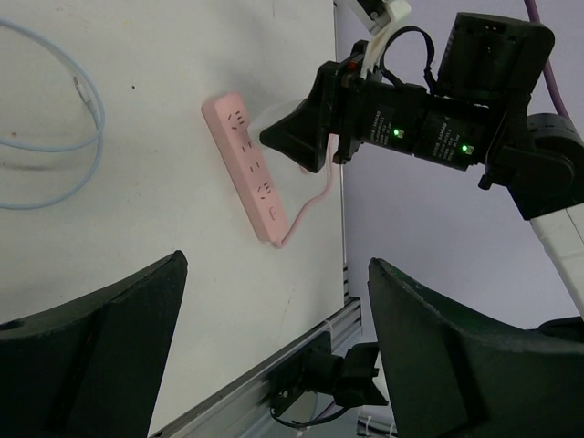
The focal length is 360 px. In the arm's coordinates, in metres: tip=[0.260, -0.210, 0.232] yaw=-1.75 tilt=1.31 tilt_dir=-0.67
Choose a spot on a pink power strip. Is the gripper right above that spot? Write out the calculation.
Pink power strip: at (225, 114)
Where the gripper would land: (20, 263)
Offset right in the picture ≈ 0.175 m
Offset up in the picture ≈ 0.175 m
Picture right, in the arm's axes = (cos(yaw), sin(yaw)) = (cos(-1.75), sin(-1.75)) = (-0.178, -0.984)
Picture up, in the arm's axes = (-sin(yaw), cos(yaw)) = (0.984, -0.178)
Move = offset right × picture right + offset up × picture up = 0.175 × (-0.178, -0.984) + 0.175 × (0.984, -0.178) = (0.141, -0.203) m
Target = tip + move = (0.260, -0.210) + (0.141, -0.203) = (0.401, -0.413) m
Distance to move = √(0.141² + (-0.203)²) = 0.247 m
Lined up (within 0.02 m)? 0.247 ≥ 0.02, so no
